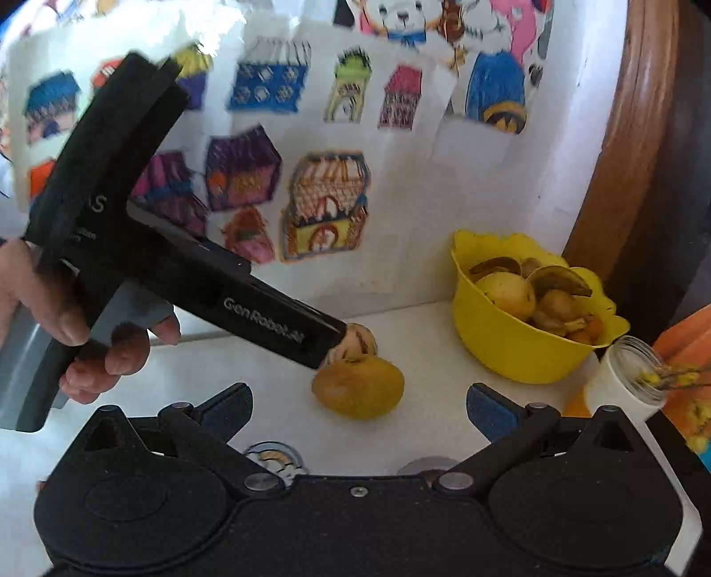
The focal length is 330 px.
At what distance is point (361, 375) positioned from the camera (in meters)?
0.241

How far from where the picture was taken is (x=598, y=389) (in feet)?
0.765

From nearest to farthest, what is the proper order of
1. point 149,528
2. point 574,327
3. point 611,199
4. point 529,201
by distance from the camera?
1. point 149,528
2. point 574,327
3. point 611,199
4. point 529,201

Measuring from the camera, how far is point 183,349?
27.6 centimetres

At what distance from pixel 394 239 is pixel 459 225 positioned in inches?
3.51

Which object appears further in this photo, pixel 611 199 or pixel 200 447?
pixel 611 199

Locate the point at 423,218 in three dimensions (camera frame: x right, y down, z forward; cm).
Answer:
(6.6, -9.1, 33.1)

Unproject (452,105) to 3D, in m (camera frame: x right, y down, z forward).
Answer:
(0.086, -0.187, 0.260)

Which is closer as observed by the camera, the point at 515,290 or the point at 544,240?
the point at 515,290

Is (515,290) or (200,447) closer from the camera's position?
(200,447)

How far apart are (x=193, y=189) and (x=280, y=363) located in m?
0.169

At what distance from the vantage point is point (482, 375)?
1.066 feet

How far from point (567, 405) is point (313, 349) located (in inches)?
11.49

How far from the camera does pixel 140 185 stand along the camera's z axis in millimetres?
189

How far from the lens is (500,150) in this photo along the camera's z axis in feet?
1.046

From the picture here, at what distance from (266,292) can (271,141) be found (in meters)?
0.143

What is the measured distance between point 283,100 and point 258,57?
39 mm

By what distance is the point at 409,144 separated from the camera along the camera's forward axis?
271 mm

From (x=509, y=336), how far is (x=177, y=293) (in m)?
0.253

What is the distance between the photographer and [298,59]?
18.4 cm

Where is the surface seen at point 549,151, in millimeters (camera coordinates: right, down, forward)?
(250, -204, 350)

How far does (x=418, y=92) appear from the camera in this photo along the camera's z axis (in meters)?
0.240

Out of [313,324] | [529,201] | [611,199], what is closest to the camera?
[313,324]
